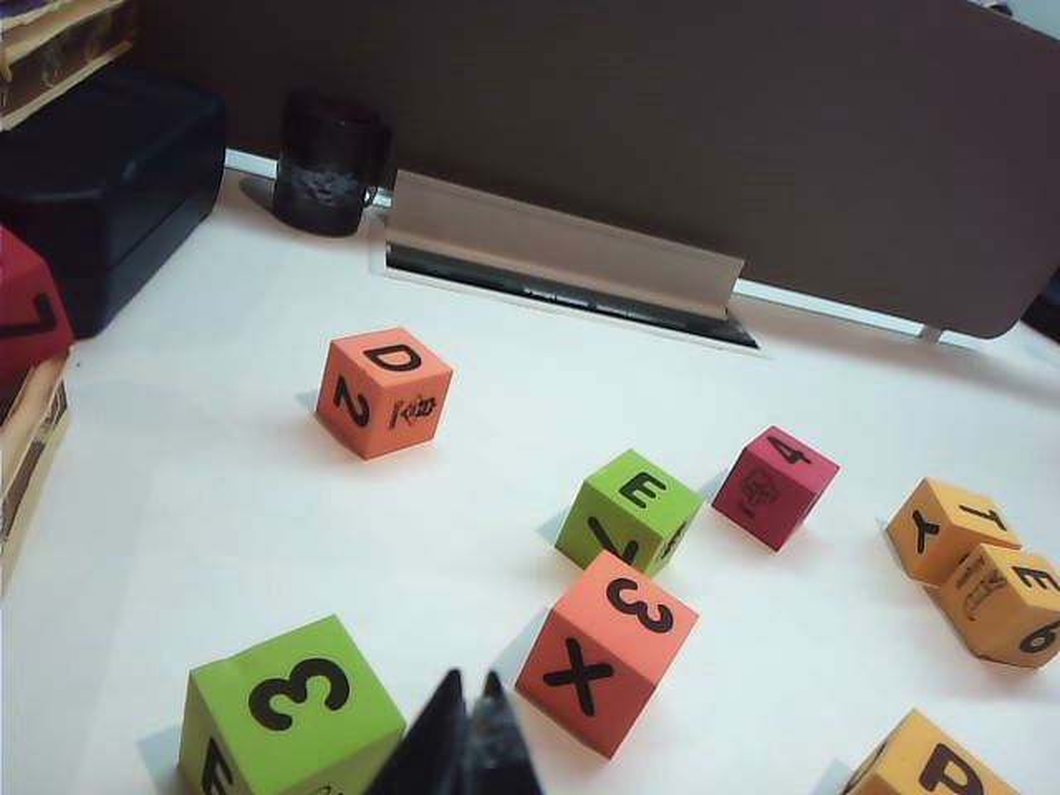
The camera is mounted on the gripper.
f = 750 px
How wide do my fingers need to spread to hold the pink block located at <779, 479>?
5 cm
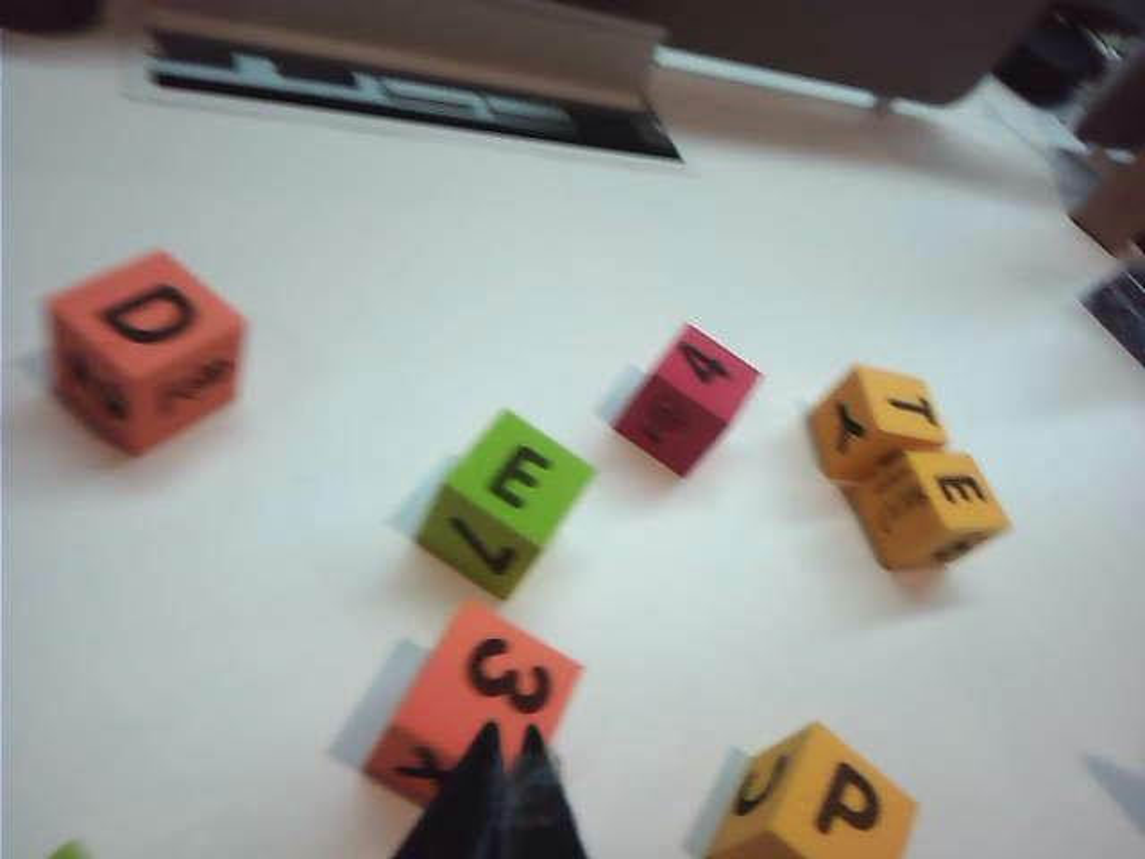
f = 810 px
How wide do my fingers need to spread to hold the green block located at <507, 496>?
5 cm
